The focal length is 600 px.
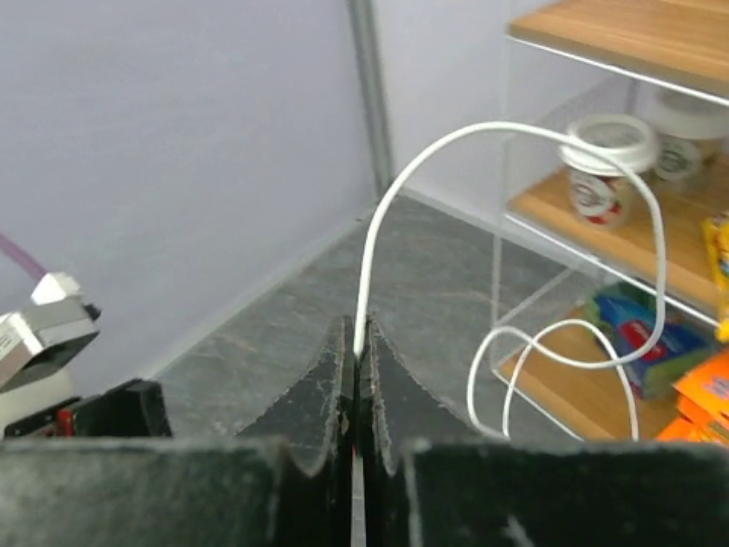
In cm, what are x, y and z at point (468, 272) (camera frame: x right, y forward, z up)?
(14.7, 84.4, 0.1)

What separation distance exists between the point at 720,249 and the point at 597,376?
0.28 m

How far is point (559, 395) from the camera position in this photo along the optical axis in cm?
66.1

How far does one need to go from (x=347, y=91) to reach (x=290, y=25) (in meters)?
0.15

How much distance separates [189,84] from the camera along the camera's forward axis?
2.382ft

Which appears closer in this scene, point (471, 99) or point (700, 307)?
point (700, 307)

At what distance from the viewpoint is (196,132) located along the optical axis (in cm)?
76.3

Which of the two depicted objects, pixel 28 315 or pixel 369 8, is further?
pixel 369 8

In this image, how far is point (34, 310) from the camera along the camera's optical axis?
284 mm

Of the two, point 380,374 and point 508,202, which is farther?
point 508,202

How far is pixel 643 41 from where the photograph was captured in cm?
38.3

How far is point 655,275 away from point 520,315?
32.2 centimetres

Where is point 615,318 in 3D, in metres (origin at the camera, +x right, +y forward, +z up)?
(0.274, 0.647, -0.049)

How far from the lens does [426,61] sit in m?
0.85

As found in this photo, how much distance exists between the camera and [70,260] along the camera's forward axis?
712 millimetres

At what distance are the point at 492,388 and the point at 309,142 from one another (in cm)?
46.1

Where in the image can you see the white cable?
[504,126]

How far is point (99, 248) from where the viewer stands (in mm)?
732
